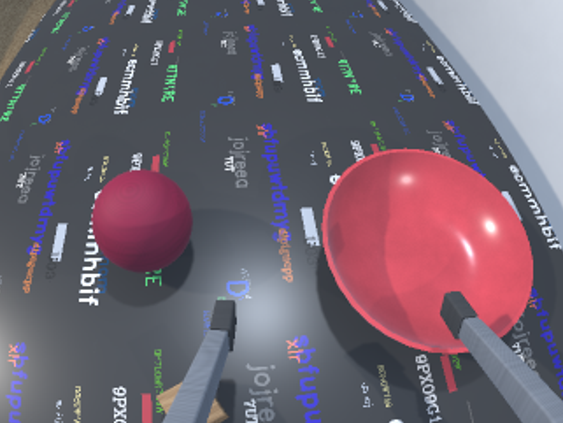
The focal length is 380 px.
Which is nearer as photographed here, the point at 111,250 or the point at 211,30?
the point at 111,250

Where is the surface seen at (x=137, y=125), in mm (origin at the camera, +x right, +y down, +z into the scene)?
(-134, -80, 329)

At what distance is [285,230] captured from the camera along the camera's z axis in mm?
276

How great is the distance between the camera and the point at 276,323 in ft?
0.775

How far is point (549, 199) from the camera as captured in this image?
652 mm

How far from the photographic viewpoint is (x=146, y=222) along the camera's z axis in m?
0.203

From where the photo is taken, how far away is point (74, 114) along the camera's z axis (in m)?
0.334

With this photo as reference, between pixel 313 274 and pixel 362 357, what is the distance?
0.217ft

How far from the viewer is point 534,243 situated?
0.929 ft

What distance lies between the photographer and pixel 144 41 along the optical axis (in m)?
0.416

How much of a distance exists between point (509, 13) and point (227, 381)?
2.981 feet

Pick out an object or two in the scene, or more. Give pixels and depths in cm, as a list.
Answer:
- ball (142,222): 20.2 cm
- bowl (425,246): 27.1 cm

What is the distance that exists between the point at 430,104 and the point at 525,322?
24.4cm

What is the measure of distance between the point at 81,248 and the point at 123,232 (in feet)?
0.270

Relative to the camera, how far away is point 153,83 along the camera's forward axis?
0.366m

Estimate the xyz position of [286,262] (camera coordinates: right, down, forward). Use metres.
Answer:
(0.004, 0.035, 0.262)
